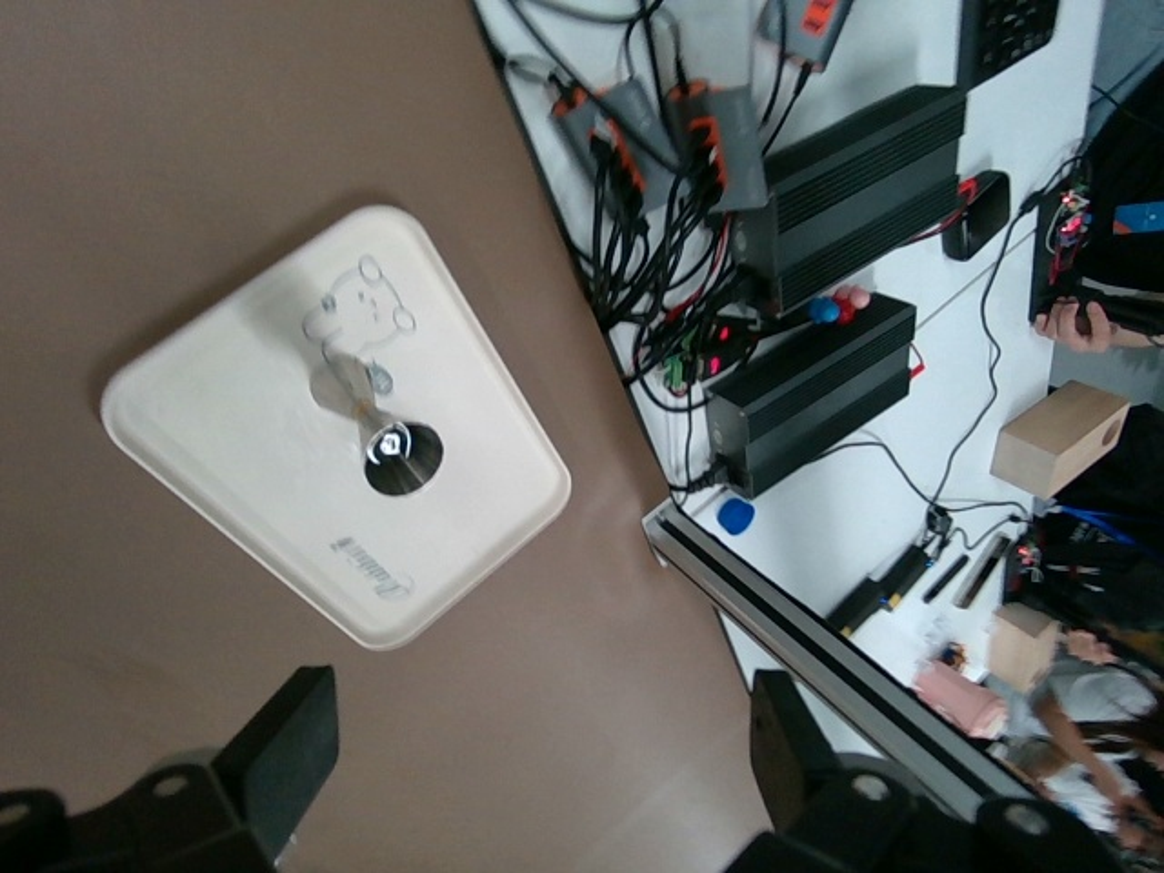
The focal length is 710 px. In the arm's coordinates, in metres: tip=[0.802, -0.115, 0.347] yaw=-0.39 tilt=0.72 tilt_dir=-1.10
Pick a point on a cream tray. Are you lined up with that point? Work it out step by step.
Cream tray: at (219, 410)
Going straight down, the gripper lands at: (244, 307)
Gap right in the image ≈ -0.030 m
Gap up in the image ≈ -0.060 m
Image right, in the arm's axes = (cos(yaw), sin(yaw)) = (cos(-0.39), sin(-0.39)) = (0.925, -0.380)
Image up, in the arm's axes = (-sin(yaw), cos(yaw)) = (0.380, 0.925)
Move = gap right · image right + gap up · image up = -0.030 · (0.925, -0.380) + (-0.060) · (0.380, 0.925) = (-0.051, -0.044) m
Goal = tip + move = (0.802, -0.115) + (-0.051, -0.044) = (0.751, -0.159) m
Distance to move = √((-0.051)² + (-0.044)²) = 0.067 m
Lined up (within 0.02 m)? 0.067 ≥ 0.02, so no
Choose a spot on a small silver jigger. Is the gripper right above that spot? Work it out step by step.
Small silver jigger: at (397, 457)
Going straight down, the gripper lands at: (244, 307)
Gap right in the image ≈ 0.042 m
Gap up in the image ≈ -0.060 m
Image right, in the arm's axes = (cos(yaw), sin(yaw)) = (cos(-0.39), sin(-0.39)) = (0.925, -0.380)
Image up, in the arm's axes = (-sin(yaw), cos(yaw)) = (0.380, 0.925)
Move = gap right · image right + gap up · image up = 0.042 · (0.925, -0.380) + (-0.060) · (0.380, 0.925) = (0.016, -0.071) m
Goal = tip + move = (0.802, -0.115) + (0.016, -0.071) = (0.818, -0.186) m
Distance to move = √(0.016² + (-0.071)²) = 0.073 m
Lined up (within 0.02 m)? 0.073 ≥ 0.02, so no
